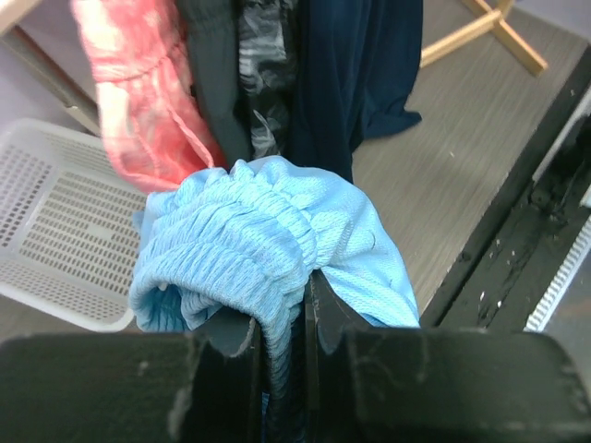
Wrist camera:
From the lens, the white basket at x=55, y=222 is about 65.6cm away.
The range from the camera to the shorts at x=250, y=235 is 11.0cm.
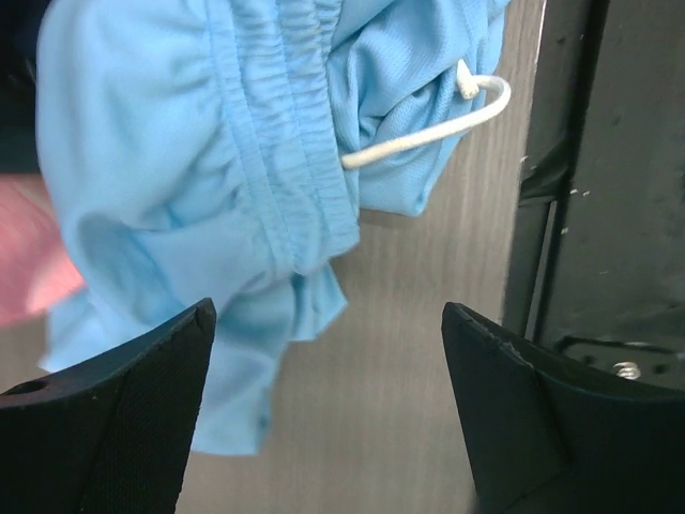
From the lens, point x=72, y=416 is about 6.6cm away.
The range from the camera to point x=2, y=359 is 29.2cm.
